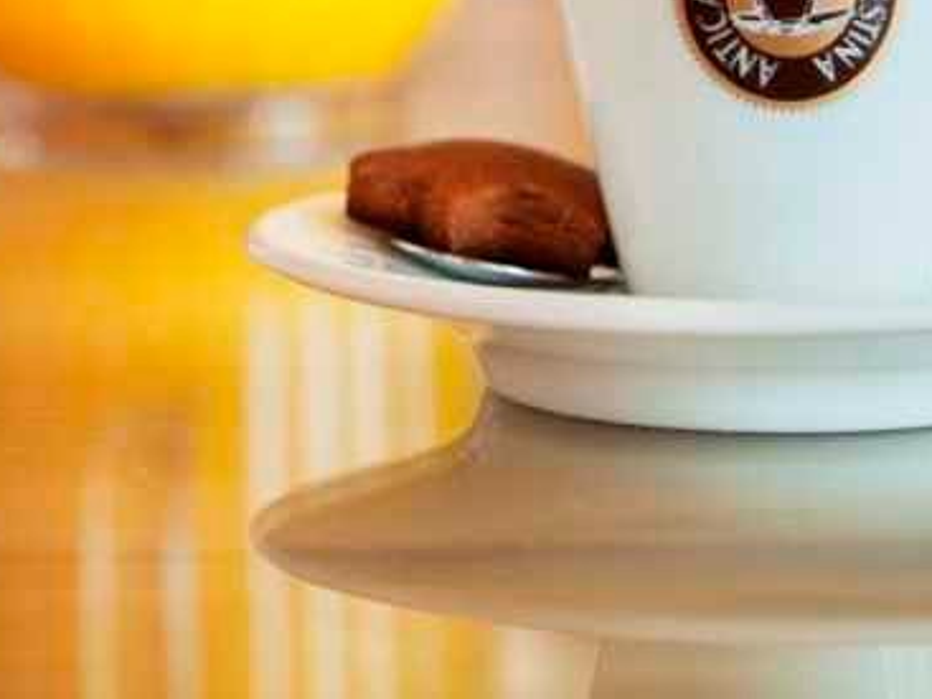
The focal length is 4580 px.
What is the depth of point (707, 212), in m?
0.58
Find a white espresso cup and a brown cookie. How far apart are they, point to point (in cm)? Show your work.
White espresso cup: pixel (821, 26), depth ~ 57.4 cm
Brown cookie: pixel (483, 202), depth ~ 59.7 cm
Offset in the image plane ~ 4.8 cm
Depth offset = 59.7 - 57.4 = 2.3 cm
Straight-line distance = sqrt(offset in the image plane**2 + depth offset**2) = sqrt(4.8**2 + 2.3**2) = 5.3 cm
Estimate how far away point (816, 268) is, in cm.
57.9
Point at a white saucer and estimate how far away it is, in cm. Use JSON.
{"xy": [841, 349], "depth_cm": 56.4}
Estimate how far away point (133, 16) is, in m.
0.88
